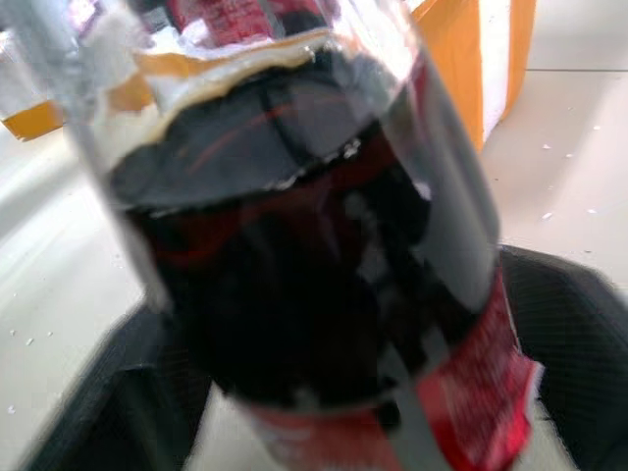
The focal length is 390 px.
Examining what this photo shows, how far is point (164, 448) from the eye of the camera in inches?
2.55

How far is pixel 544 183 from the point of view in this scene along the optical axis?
0.163 m

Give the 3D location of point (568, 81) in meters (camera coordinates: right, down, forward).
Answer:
(0.134, -0.080, 0.200)

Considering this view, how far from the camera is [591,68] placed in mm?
201

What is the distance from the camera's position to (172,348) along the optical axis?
0.068m

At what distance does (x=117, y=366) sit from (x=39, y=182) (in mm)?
389

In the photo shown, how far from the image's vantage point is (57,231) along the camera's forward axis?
29.1 cm

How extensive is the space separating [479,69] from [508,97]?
0.062m

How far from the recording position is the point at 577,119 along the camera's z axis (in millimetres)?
182

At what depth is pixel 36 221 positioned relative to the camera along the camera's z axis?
31.5cm

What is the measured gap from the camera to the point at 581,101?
18.8 cm

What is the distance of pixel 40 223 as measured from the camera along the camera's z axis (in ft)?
1.018

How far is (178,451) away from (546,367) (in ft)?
0.215

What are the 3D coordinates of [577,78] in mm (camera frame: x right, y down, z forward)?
(139, -82, 200)

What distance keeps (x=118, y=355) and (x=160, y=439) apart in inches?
0.63

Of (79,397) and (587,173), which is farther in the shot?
(587,173)

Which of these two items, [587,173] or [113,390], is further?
[587,173]

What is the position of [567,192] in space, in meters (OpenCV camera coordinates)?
(0.104, -0.017, 0.156)

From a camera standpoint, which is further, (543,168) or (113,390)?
(543,168)

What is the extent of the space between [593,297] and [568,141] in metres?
0.143

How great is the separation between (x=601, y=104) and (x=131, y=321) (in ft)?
0.722
